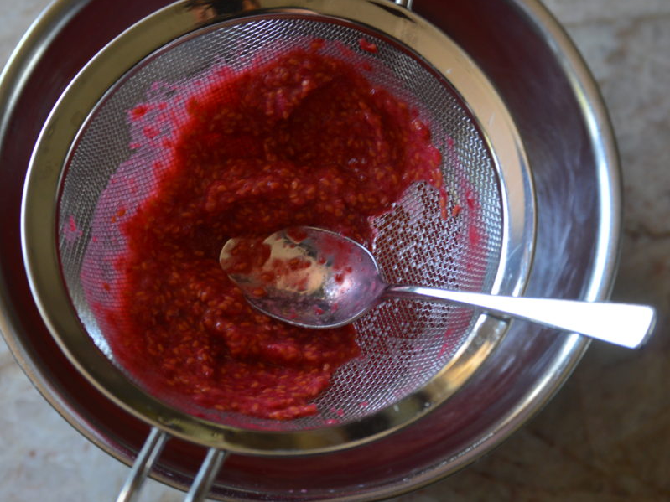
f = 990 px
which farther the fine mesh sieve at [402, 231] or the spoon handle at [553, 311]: fine mesh sieve
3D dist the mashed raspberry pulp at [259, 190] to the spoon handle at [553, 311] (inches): 5.6
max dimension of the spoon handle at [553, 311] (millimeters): 89
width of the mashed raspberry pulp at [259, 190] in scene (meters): 0.136
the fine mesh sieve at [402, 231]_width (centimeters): 19.0
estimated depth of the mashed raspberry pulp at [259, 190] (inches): 16.8
